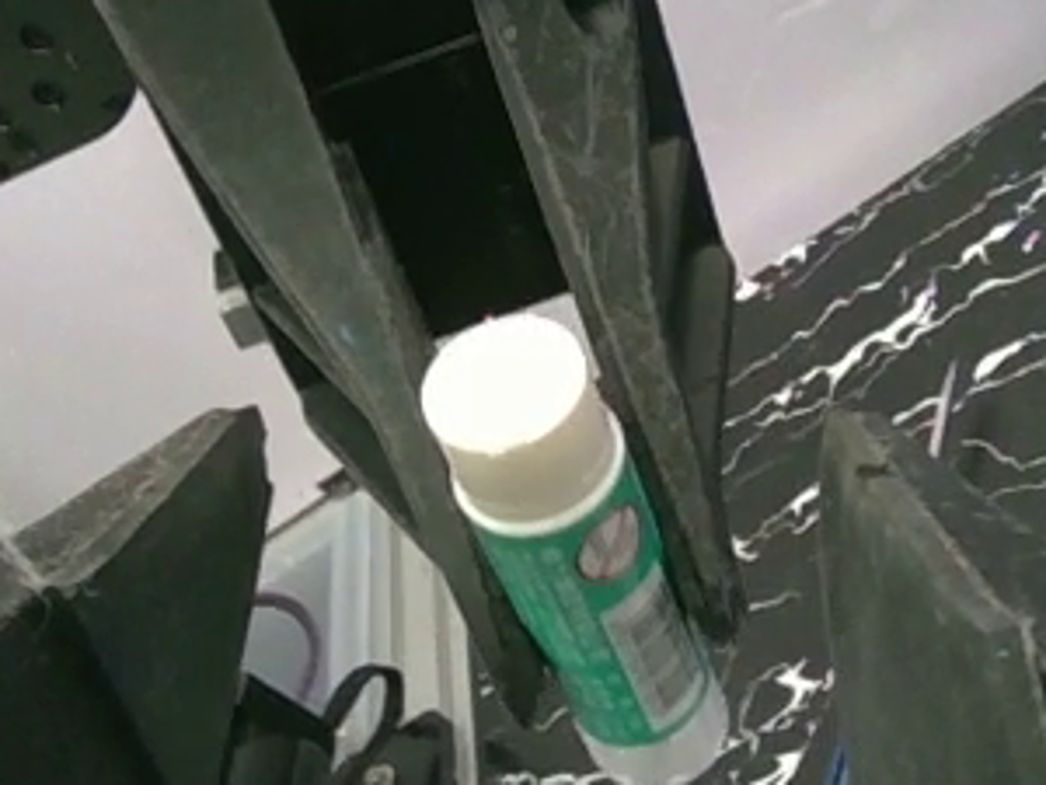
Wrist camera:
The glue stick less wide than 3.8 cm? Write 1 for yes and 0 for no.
1
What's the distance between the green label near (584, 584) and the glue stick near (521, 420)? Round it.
2 cm
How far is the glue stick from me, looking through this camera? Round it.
16 cm
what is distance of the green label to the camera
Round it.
17 cm
